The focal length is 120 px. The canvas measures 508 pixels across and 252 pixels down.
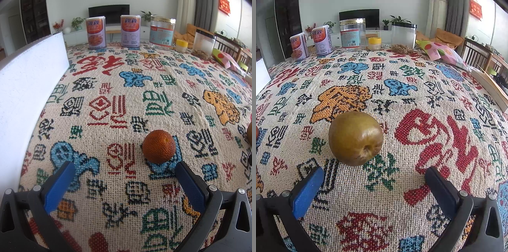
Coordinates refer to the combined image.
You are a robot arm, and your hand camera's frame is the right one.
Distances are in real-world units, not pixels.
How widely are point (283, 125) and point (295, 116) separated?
0.084 feet

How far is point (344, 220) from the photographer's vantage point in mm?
75

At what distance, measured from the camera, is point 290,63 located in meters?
0.352

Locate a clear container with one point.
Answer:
(403,36)

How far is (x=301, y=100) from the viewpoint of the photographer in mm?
173

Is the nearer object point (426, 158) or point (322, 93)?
point (426, 158)

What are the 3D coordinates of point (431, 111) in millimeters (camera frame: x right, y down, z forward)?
(72, -22, 163)

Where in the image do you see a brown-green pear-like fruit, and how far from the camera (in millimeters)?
(355, 138), 85 millimeters

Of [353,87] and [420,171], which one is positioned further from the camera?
[353,87]

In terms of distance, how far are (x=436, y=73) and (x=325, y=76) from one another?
267mm

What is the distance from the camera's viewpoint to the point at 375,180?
0.102m

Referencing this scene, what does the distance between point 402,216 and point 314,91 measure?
0.765 ft

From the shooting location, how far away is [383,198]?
9.2 cm

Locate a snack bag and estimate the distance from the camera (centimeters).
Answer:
(442, 52), 30.1 centimeters

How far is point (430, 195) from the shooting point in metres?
0.094

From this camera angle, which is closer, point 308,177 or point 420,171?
point 308,177

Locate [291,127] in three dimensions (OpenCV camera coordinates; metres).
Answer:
(-0.129, 0.000, 0.136)

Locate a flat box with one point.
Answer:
[492,91]

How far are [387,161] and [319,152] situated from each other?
0.245 feet

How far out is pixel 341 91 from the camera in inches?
7.39

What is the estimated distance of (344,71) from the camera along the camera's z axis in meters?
0.238
